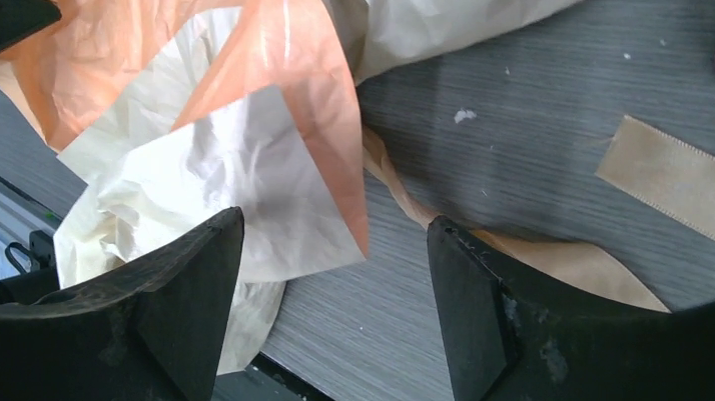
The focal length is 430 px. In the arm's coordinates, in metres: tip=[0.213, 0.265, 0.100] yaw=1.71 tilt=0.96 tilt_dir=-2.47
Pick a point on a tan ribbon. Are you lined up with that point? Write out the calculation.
Tan ribbon: at (709, 194)
Spot straight below the gripper: (354, 218)
Offset right in the image ≈ 0.106 m
Offset up in the image ≈ 0.009 m
Image right, in the arm's axes = (cos(yaw), sin(yaw)) = (cos(1.71), sin(1.71)) = (-0.139, 0.990)
Image up, in the arm's axes = (-sin(yaw), cos(yaw)) = (-0.990, -0.139)
Move = offset right × image right + offset up × image up = 0.106 × (-0.139, 0.990) + 0.009 × (-0.990, -0.139) = (-0.024, 0.104) m
Target = tip + move = (0.213, 0.265) + (-0.024, 0.104) = (0.189, 0.369) m
Length of the move = √((-0.024)² + 0.104²) = 0.107 m
Lined up (within 0.02 m)? 0.107 ≥ 0.02, so no
